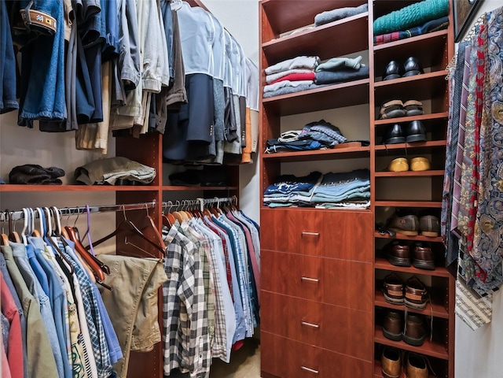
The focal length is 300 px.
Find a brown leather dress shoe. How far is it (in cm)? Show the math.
Position in the image: (393, 325)
Edge pixels: (393, 309), (394, 340)
Apparent size = sqrt((394 - 393)^2 + (340 - 309)^2) = 31 px
True size ≈ 13.4 cm
Depth = focal length * true size / apparent size = 300 * 13.4 / 31 = 129.7 cm
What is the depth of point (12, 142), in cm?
109.9
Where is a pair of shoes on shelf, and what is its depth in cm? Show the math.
Position in the image: (405, 253)
Edge pixels: (383, 249), (434, 259)
Apparent size = sqrt((434 - 383)^2 + (259 - 249)^2) = 52 px
True size ≈ 22.3 cm
Depth = focal length * true size / apparent size = 300 * 22.3 / 52 = 128.7 cm
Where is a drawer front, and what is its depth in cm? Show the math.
Position in the image: (318, 279)
Edge pixels: (262, 268), (372, 289)
Apparent size = sqrt((372 - 262)^2 + (289 - 268)^2) = 112 px
True size ≈ 52.6 cm
Depth = focal length * true size / apparent size = 300 * 52.6 / 112 = 140.9 cm
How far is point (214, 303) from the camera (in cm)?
130.8
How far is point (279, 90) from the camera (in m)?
1.53
